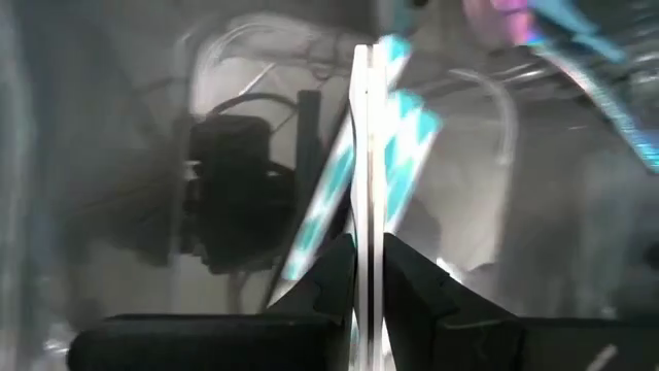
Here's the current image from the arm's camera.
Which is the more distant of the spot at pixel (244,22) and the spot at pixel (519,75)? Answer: the spot at pixel (519,75)
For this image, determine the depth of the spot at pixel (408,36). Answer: 13.2 cm
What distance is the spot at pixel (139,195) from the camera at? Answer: 11.2 cm
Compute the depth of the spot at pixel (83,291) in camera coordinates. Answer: 11.1 cm
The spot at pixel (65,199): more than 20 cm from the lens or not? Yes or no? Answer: no
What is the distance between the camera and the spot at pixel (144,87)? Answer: 10.8 cm
